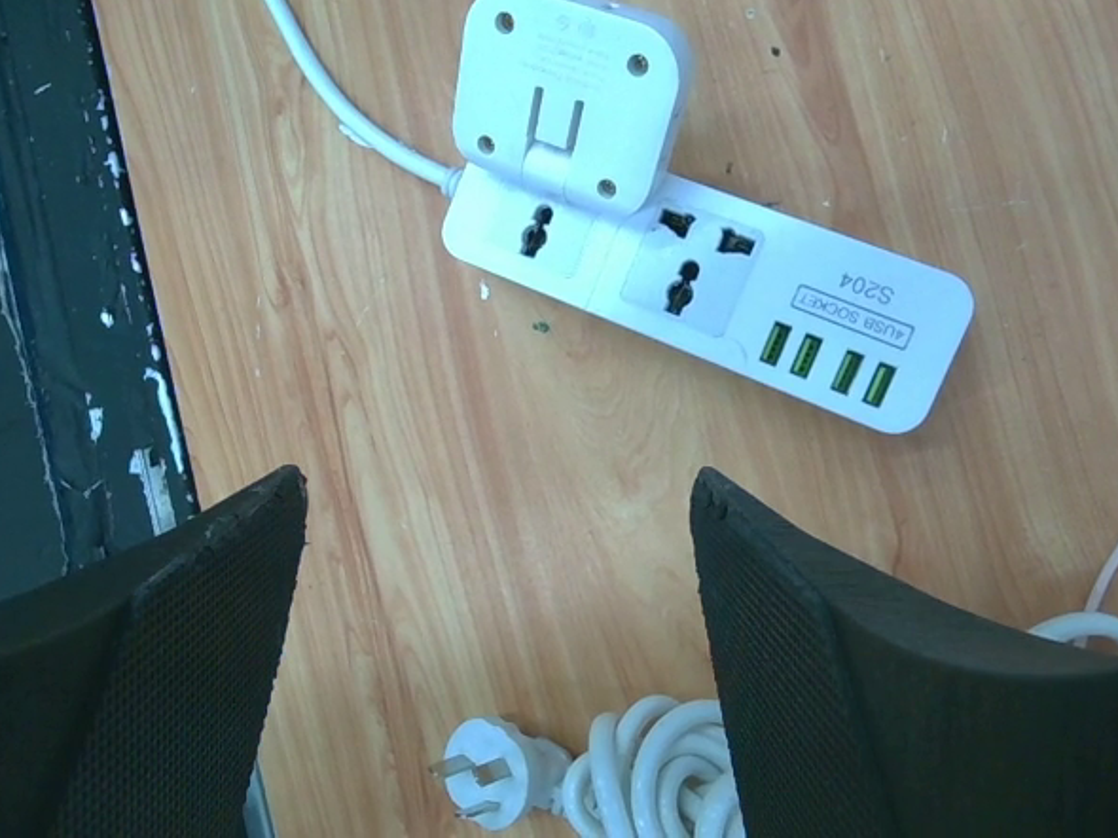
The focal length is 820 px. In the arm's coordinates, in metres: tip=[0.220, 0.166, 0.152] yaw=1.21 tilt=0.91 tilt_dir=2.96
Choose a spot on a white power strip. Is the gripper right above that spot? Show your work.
White power strip: at (829, 317)
Spot straight below the gripper: (602, 444)
Offset right in the picture ≈ 0.071 m
Offset up in the picture ≈ 0.039 m
Picture right, in the arm's axes = (cos(yaw), sin(yaw)) = (cos(1.21), sin(1.21)) = (0.353, 0.936)
Picture up, in the arm's axes = (-sin(yaw), cos(yaw)) = (-0.936, 0.353)
Move = offset right * picture right + offset up * picture up = 0.071 * (0.353, 0.936) + 0.039 * (-0.936, 0.353) = (-0.011, 0.080) m
Target = tip + move = (0.220, 0.166) + (-0.011, 0.080) = (0.209, 0.246) m
Length of the move = sqrt((-0.011)^2 + 0.080^2) = 0.081 m
Lined up (within 0.02 m)? 0.081 >= 0.02, so no
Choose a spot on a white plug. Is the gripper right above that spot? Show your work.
White plug: at (578, 61)
Spot straight below the gripper: (602, 444)
Offset right in the picture ≈ 0.002 m
Offset up in the picture ≈ 0.108 m
Picture right, in the arm's axes = (cos(yaw), sin(yaw)) = (cos(1.21), sin(1.21)) = (0.353, 0.936)
Picture up, in the arm's axes = (-sin(yaw), cos(yaw)) = (-0.936, 0.353)
Move = offset right * picture right + offset up * picture up = 0.002 * (0.353, 0.936) + 0.108 * (-0.936, 0.353) = (-0.100, 0.040) m
Target = tip + move = (0.220, 0.166) + (-0.100, 0.040) = (0.120, 0.206) m
Length of the move = sqrt((-0.100)^2 + 0.040^2) = 0.108 m
Lined up (within 0.02 m)? 0.108 >= 0.02, so no
